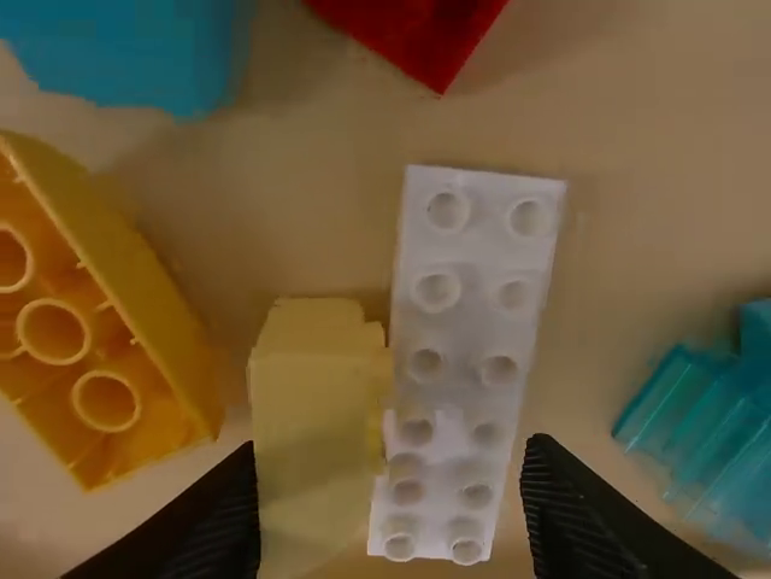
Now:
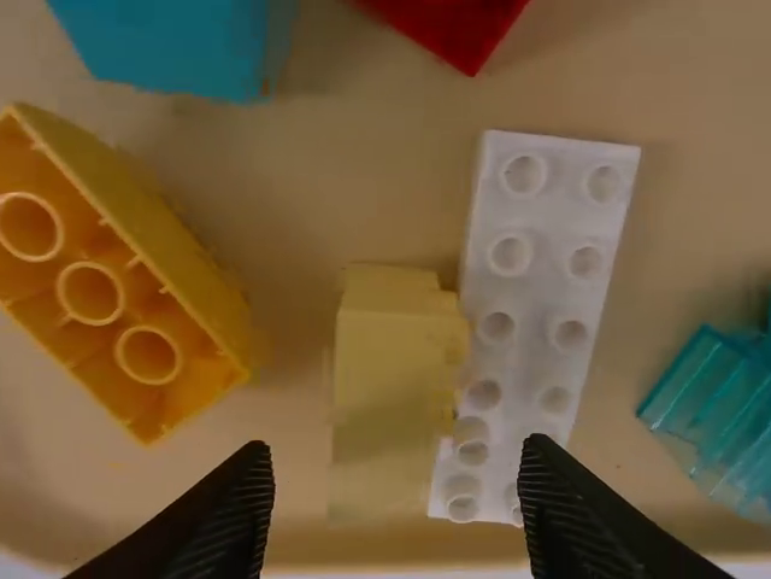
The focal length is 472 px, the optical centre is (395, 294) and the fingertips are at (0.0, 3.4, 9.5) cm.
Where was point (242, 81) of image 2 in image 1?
[196, 97]
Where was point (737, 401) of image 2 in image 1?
[709, 423]
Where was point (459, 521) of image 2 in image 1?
[397, 560]
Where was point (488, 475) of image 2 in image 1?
[427, 512]
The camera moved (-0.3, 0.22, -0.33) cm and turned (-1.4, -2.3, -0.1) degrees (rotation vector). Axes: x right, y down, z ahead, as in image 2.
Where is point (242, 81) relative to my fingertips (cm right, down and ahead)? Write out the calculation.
In image 1: (196, 97)
Lens distortion: small
With the camera's turn undone = (196, 97) rotated by (1.4, 2.3, 0.1) degrees = (216, 86)
Shift in x = 216 - 242 = -26 px
Pixels from centre = 216 - 395 = -179 px
Depth = (focal length * move right - pixels from centre * move ahead) / shift = (472 * (-0.3) - (-179) * (-0.33)) / (-26) = (-141.6 - 59.07) / (-26) = -200.67 / (-26) = 7.7 cm
Right of the camera = (x - centre x) * depth / focal length = (242 - 395) * 7.7 / 472 = -2.5 cm
Down from the camera = (y - centre y) * depth / focal length = (81 - 294) * 7.7 / 472 = -3.5 cm
From the fingertips = (right, down, depth) - fingertips = (-2.5, -3.5, 7.7) - (0.0, 3.4, 9.5) = (-2.5, -6.9, -1.8) cm
Is that point where the fingertips would close? no
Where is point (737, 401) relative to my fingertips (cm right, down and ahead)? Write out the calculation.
In image 1: (709, 423)
Lens distortion: small
With the camera's turn undone = (709, 423) rotated by (1.4, 2.3, 0.1) degrees = (735, 415)
Shift in y = 415 - 401 = 14 px
Pixels from centre = 415 - 294 = 121 px
Depth = (focal length * move down - pixels from centre * move ahead) / shift = (472 * 0.22 - 121 * (-0.33)) / 14 = (103.84 - (-39.93)) / 14 = 143.77 / 14 = 10.3 cm
Right of the camera: about 7.6 cm
Down from the camera: about 2.4 cm
From the fingertips = (right, down, depth) - fingertips = (7.6, 2.4, 10.3) - (0.0, 3.4, 9.5) = (7.6, -1.0, 0.8) cm
Is that point where the fingertips would close? no
